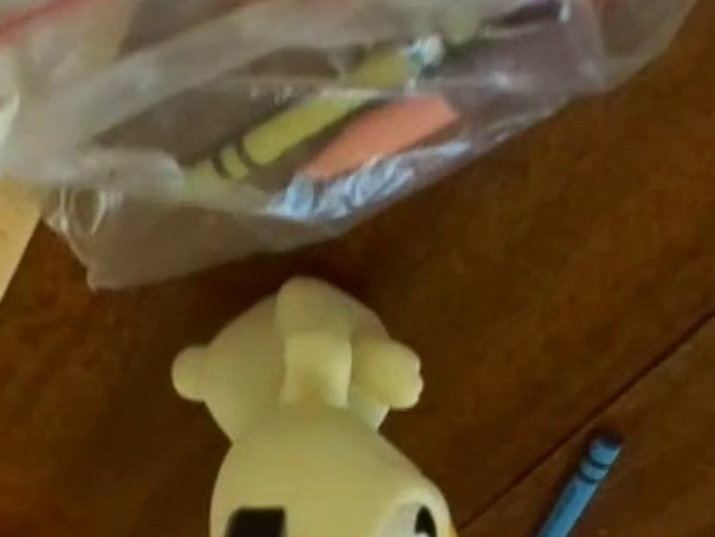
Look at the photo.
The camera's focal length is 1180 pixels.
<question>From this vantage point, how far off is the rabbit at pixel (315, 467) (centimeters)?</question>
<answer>23.3 centimeters.</answer>
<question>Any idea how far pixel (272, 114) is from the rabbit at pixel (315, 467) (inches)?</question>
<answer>2.7 inches.</answer>
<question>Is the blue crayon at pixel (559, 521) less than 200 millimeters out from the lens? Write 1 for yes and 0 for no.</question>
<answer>0</answer>
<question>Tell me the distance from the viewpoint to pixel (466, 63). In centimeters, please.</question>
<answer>23.7 centimeters.</answer>
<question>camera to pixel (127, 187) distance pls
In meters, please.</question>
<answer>0.223 meters.</answer>
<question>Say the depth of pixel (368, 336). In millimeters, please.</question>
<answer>264 millimeters.</answer>
